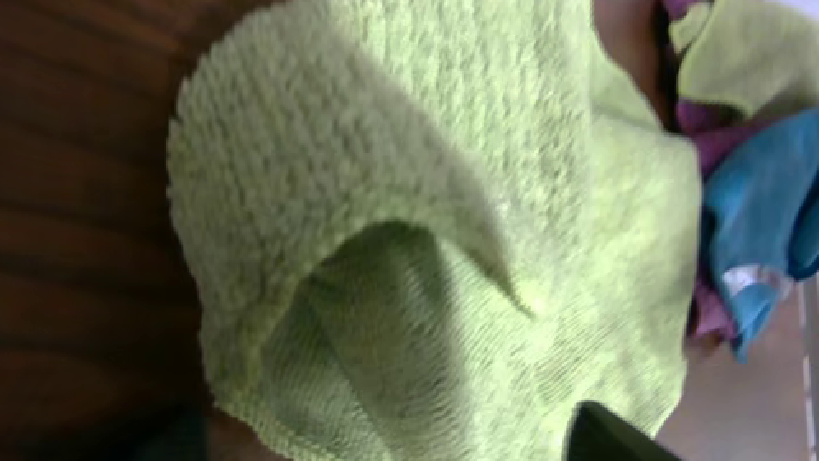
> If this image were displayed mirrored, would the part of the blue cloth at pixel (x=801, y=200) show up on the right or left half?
Left.
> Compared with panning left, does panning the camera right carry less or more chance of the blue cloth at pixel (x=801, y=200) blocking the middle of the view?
More.
